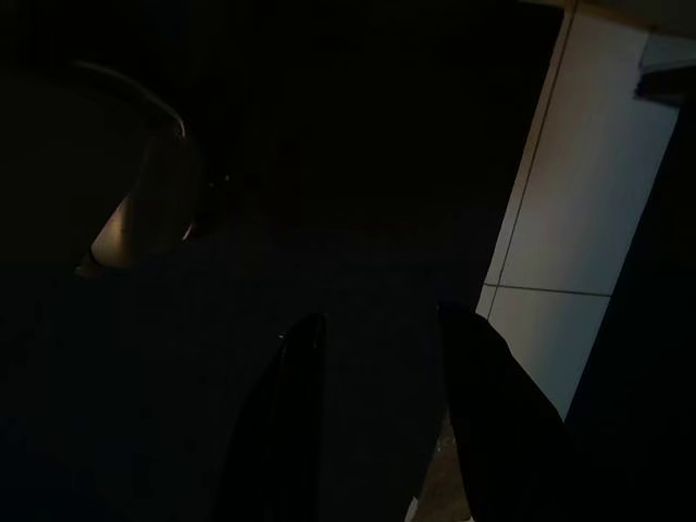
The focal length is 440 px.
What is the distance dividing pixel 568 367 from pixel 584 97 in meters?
0.51

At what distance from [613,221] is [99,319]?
0.85 metres

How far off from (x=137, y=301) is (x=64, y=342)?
0.12 m

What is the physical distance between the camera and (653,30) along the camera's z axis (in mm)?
661

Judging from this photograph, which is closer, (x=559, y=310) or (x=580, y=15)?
(x=580, y=15)

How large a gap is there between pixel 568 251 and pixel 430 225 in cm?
28.2

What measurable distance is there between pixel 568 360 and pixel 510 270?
0.856 ft

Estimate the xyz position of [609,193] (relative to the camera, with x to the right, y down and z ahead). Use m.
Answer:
(0.451, -0.104, 0.756)

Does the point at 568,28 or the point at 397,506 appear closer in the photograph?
the point at 568,28

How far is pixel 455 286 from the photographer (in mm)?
733

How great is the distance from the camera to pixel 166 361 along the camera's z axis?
0.67 metres

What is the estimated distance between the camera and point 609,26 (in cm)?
64.8

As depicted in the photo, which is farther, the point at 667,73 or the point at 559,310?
the point at 559,310

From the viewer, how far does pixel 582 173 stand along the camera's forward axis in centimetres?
73.0

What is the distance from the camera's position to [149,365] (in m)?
0.67

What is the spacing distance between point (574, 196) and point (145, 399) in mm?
771

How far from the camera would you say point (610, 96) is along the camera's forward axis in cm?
69.3

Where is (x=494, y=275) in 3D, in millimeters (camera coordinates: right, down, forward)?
(252, 37, 756)

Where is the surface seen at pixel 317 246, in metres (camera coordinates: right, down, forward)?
(-0.045, -0.011, 0.654)

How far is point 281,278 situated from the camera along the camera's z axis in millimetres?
661

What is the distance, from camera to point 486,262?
73.5 cm
